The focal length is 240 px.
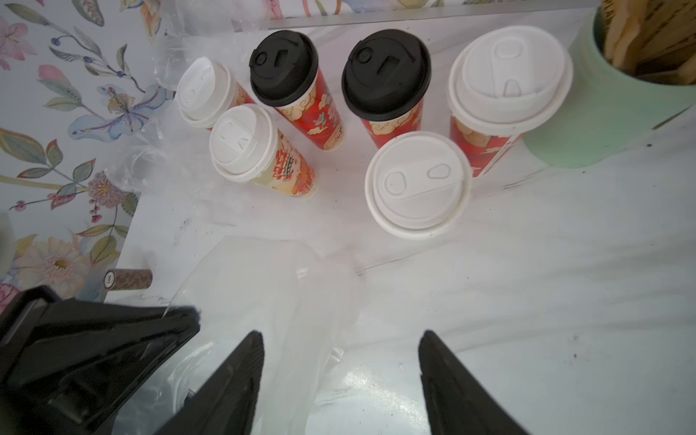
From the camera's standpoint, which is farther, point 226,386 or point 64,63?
point 64,63

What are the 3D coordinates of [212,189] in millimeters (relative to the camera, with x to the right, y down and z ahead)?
(-270, -37, 514)

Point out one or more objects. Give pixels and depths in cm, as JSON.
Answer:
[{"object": "straw cup", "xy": [602, 112], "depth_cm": 22.5}, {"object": "table", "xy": [564, 301], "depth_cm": 29.3}]

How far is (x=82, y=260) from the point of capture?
56.9 centimetres

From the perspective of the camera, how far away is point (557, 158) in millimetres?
310

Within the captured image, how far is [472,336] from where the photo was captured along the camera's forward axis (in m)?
0.316

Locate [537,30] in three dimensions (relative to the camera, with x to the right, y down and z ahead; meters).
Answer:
(0.155, -0.130, 0.190)

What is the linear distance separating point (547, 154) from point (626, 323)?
197 millimetres

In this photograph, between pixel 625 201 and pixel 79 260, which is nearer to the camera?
pixel 625 201

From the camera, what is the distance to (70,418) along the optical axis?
0.131 meters

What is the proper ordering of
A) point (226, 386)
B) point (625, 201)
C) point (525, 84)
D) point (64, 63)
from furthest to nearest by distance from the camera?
point (64, 63) > point (625, 201) > point (525, 84) > point (226, 386)

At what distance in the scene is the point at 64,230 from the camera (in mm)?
532

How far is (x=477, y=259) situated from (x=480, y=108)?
206mm

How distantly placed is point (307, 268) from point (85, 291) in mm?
592

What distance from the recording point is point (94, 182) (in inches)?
22.15

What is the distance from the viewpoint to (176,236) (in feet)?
1.717

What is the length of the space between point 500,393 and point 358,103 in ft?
1.179

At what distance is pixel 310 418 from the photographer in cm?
36.2
